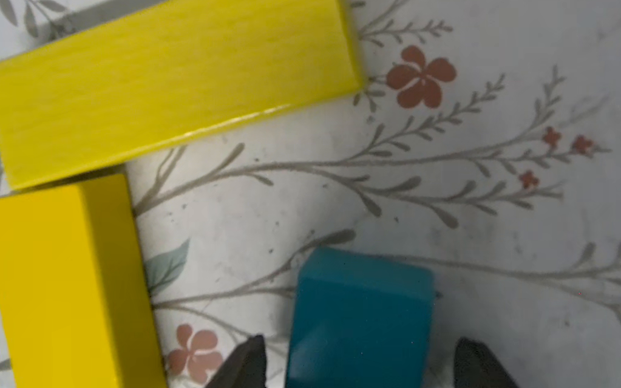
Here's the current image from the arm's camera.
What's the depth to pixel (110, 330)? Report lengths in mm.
109mm from the camera.
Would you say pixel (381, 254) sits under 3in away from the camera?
No.
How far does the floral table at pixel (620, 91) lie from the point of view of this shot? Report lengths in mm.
I'd estimate 79mm.
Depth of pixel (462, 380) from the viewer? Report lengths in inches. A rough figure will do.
The depth is 4in.
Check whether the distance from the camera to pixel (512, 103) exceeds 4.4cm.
Yes.
